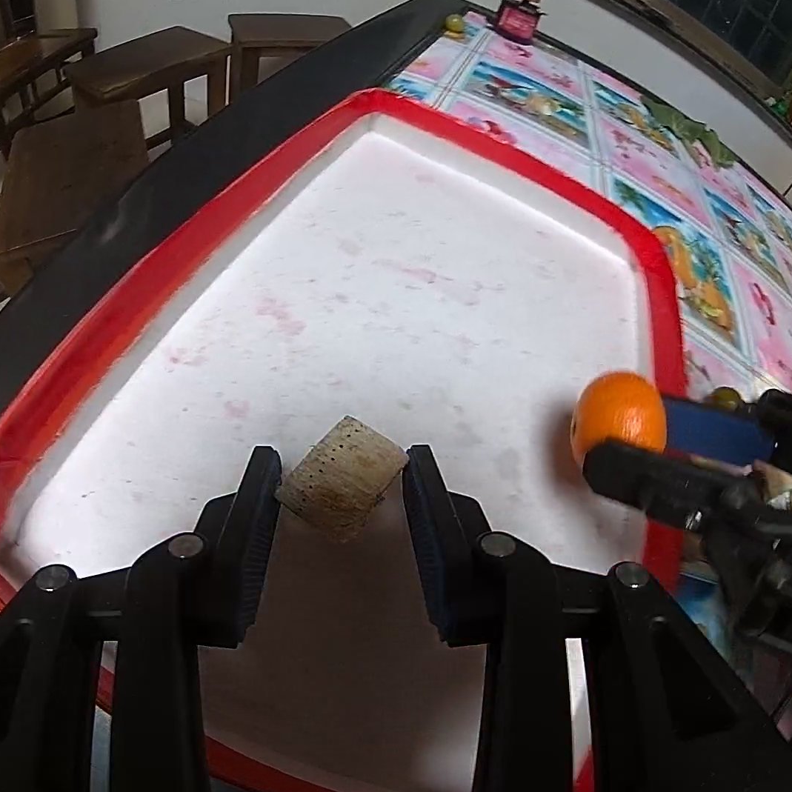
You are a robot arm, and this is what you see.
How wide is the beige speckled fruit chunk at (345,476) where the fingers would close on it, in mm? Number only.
22
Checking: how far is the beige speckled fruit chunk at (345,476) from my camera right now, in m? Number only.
0.104
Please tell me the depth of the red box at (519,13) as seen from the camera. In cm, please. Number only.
45.7
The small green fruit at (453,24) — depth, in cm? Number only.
44.2
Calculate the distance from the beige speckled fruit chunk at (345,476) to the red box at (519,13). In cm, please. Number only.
63.3
